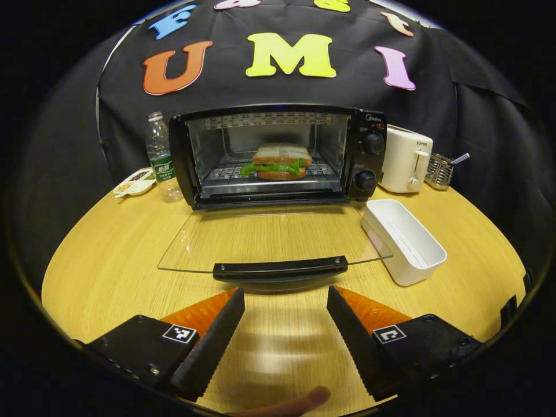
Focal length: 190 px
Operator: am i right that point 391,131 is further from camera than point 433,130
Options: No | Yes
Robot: No
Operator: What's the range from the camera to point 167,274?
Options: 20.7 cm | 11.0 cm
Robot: 20.7 cm
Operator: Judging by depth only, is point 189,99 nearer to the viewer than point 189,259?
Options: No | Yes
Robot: No
